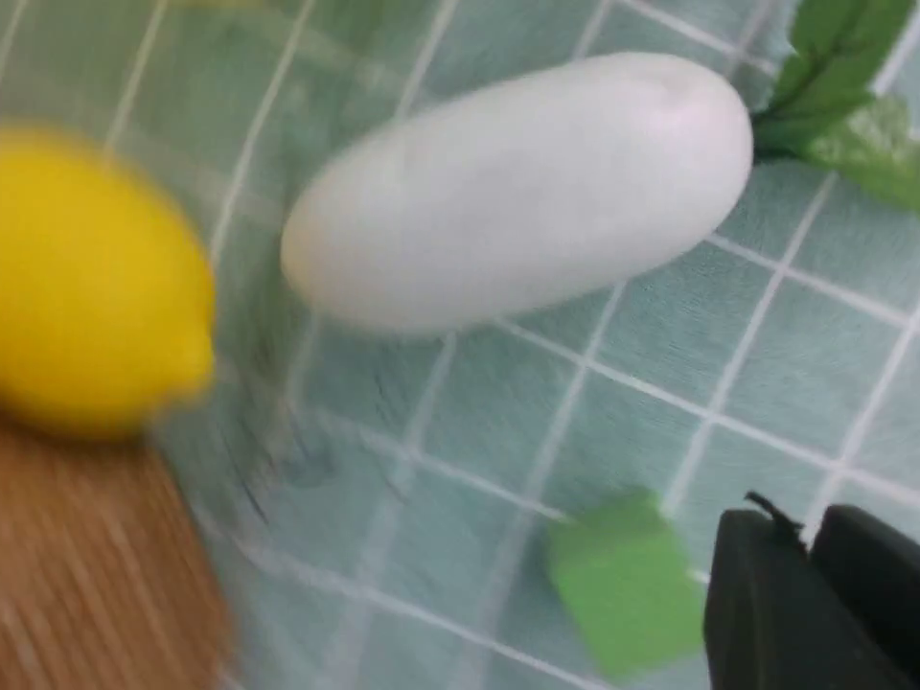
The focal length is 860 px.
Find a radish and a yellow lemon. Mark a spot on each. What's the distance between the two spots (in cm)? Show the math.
Radish: at (512, 199), depth ≈ 21.3 cm
Yellow lemon: at (57, 276), depth ≈ 22.4 cm
Offset across the image ≈ 11.8 cm
Depth offset = 22.4 - 21.3 = 1.1 cm
Distance = sqrt(offset across the image^2 + depth offset^2) = sqrt(11.8^2 + 1.1^2) = 11.9 cm
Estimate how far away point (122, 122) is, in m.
0.280
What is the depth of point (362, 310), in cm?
22.8
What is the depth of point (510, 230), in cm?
21.4
